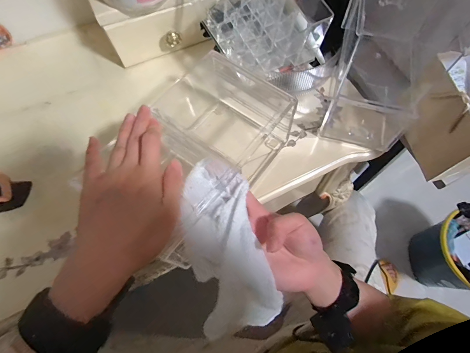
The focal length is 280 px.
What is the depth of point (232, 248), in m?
0.263
